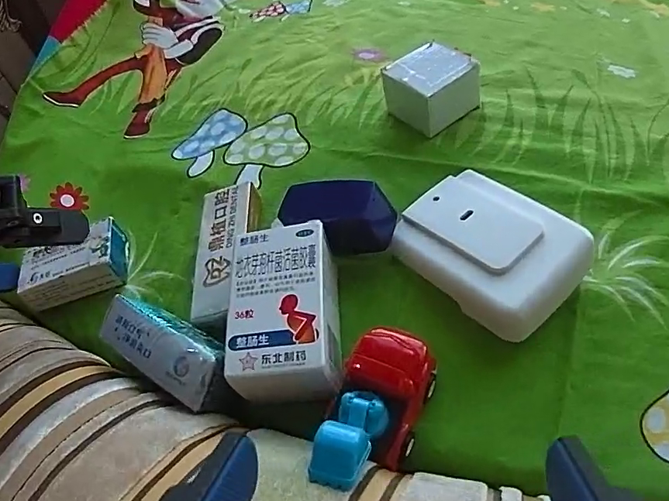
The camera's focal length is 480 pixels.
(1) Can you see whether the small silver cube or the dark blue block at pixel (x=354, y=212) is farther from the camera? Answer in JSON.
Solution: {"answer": "small silver cube"}
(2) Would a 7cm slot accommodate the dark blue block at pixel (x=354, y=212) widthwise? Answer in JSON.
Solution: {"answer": true}
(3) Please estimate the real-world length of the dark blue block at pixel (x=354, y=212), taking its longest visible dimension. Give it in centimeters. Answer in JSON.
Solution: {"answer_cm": 5.6}
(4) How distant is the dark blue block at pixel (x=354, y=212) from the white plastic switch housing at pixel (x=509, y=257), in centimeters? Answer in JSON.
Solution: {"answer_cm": 6.9}
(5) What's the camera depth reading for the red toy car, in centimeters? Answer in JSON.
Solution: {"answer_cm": 17.9}
